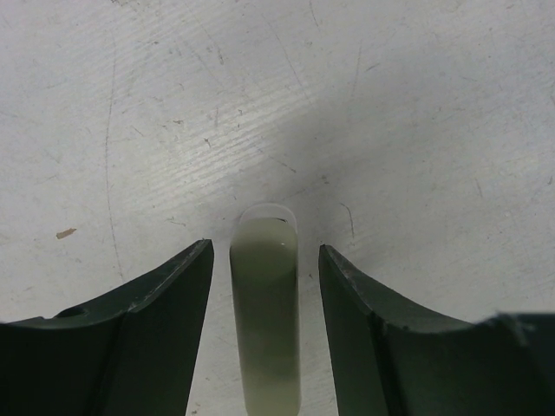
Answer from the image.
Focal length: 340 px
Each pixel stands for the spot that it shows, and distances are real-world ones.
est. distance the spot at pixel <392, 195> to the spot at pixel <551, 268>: 10 centimetres
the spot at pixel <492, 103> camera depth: 17 centimetres
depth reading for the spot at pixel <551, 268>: 18 centimetres
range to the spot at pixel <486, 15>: 16 centimetres
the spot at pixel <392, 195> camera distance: 18 centimetres
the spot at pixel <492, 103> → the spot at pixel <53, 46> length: 22 centimetres
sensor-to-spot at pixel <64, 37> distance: 17 centimetres
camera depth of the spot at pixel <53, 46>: 17 centimetres
